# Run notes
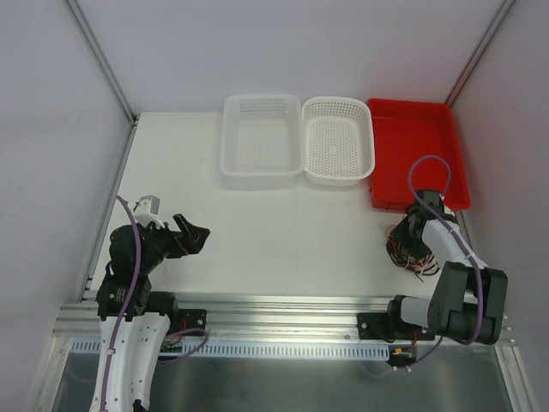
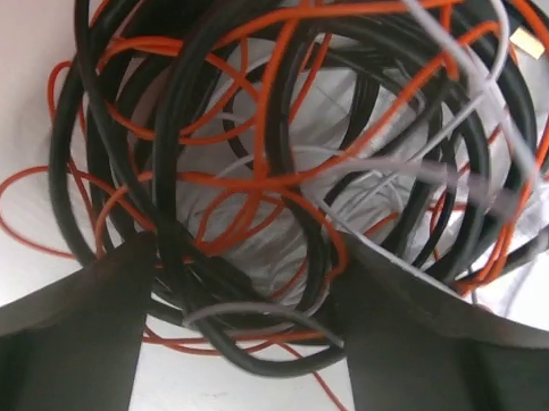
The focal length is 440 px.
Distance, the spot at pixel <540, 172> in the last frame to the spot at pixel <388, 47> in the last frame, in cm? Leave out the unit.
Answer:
6.3
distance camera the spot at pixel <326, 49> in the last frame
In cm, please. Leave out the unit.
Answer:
12.7
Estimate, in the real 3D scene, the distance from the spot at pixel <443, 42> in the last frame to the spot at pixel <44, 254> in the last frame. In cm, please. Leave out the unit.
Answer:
16.0
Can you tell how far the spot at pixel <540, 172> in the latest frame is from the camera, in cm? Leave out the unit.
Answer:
13.9
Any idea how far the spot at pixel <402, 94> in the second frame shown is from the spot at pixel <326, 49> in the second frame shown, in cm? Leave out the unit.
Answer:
2.5
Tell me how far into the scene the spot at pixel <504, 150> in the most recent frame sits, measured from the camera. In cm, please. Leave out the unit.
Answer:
14.6
